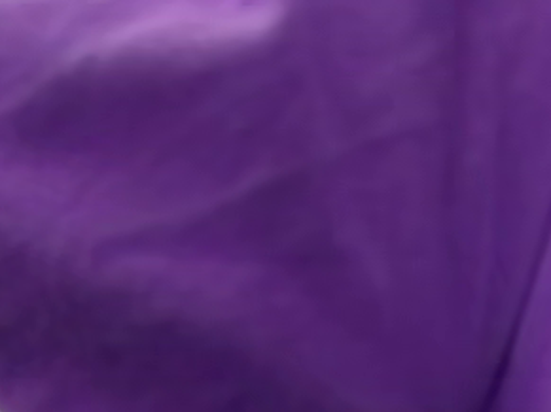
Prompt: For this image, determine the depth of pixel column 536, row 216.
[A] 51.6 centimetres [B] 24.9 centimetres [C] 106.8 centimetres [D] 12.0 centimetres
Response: D

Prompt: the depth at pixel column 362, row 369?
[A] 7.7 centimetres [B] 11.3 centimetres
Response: B

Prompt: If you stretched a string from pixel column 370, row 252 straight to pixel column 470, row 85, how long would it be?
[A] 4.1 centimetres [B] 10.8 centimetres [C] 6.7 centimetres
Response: A

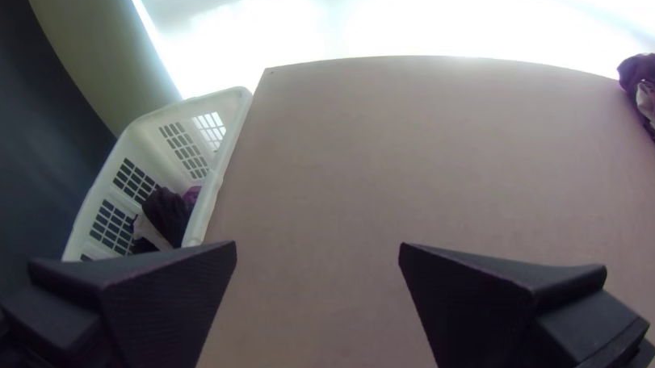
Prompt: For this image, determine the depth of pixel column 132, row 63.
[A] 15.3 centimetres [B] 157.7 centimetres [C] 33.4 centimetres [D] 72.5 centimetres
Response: D

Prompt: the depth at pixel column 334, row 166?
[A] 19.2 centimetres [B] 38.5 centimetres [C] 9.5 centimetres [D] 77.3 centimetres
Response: B

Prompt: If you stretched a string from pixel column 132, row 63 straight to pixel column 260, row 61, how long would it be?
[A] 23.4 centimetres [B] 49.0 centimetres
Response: B

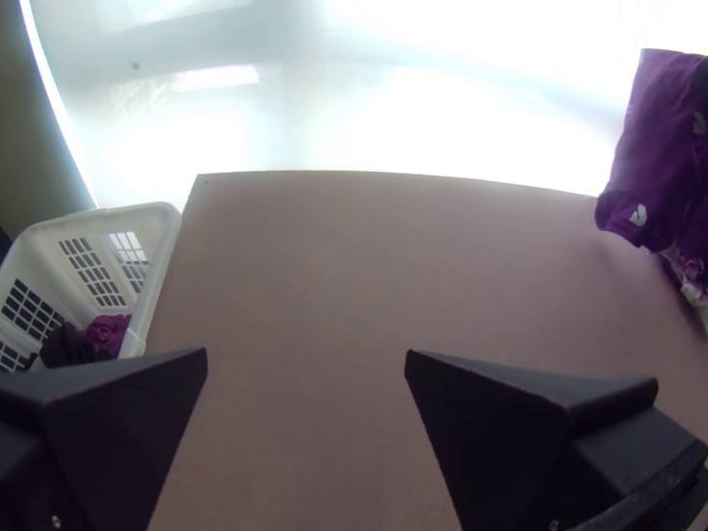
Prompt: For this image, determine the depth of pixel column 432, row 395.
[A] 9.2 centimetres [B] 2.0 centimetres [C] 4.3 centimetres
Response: A

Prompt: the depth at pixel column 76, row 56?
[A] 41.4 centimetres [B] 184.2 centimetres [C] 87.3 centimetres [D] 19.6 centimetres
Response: A

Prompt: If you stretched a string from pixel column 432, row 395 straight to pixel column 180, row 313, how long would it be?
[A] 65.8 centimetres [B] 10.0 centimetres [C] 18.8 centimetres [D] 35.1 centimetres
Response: D

